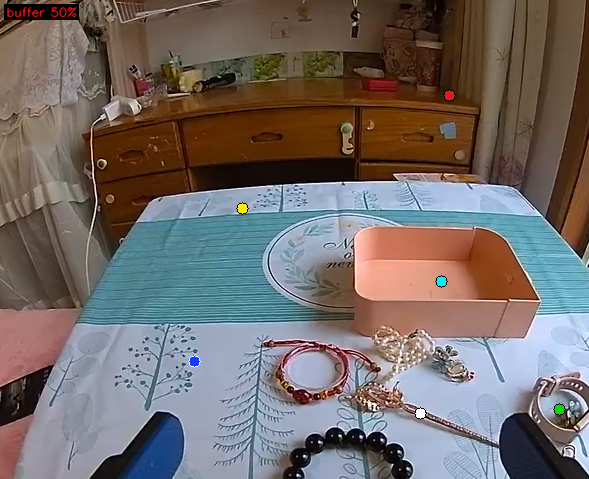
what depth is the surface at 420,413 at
Around 0.25 m.
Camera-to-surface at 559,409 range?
Around 0.24 m.
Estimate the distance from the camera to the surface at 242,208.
Around 0.59 m.
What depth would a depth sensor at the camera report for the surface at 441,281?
Around 0.40 m.
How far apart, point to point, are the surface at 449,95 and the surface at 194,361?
Around 1.08 m.
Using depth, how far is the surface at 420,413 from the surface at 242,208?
Around 0.42 m.
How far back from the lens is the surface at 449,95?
Around 1.05 m.
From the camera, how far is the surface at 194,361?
Around 0.33 m.
